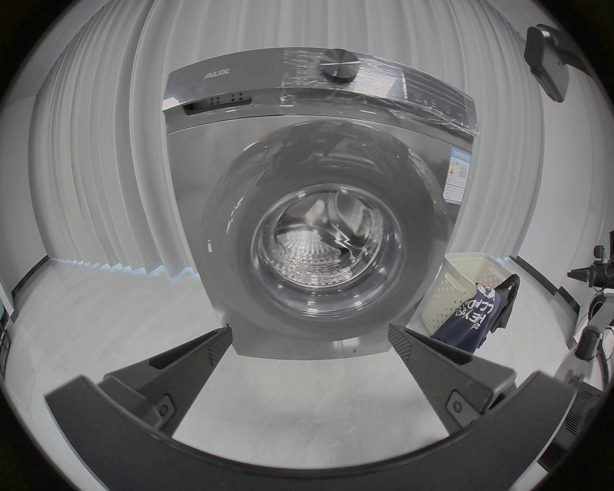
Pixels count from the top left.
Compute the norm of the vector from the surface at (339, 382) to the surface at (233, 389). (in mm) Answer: 373 mm
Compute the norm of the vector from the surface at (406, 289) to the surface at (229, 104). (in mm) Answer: 488 mm
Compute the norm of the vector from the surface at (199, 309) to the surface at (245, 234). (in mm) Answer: 710 mm
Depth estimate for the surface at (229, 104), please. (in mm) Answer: It's 192 mm away.
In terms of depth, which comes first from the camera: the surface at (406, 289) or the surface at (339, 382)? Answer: The surface at (406, 289) is closer.
